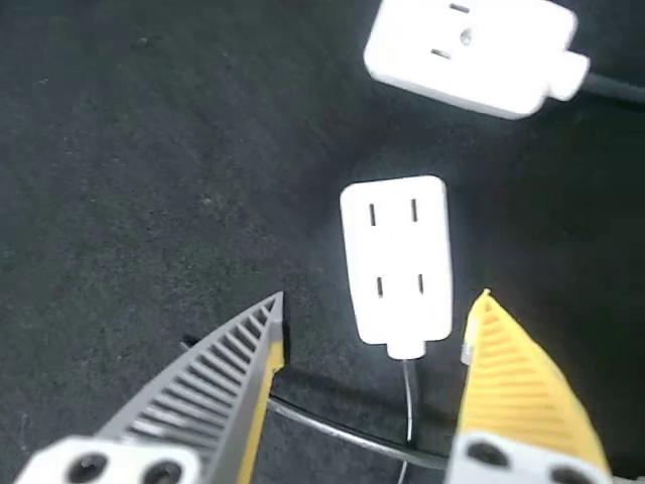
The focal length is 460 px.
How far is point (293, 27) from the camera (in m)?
0.148
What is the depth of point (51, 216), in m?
0.174
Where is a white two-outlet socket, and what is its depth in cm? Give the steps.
Position in the image: (395, 260)
Endpoints: (391, 179), (409, 359)
Size in the image = √((409 - 391)² + (359 - 179)²) = 181 px
Actual size ≈ 4.8 cm
Depth = focal length · actual size / size in the image = 460 · 4.8 / 181 = 12.2 cm
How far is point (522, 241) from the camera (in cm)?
14.4
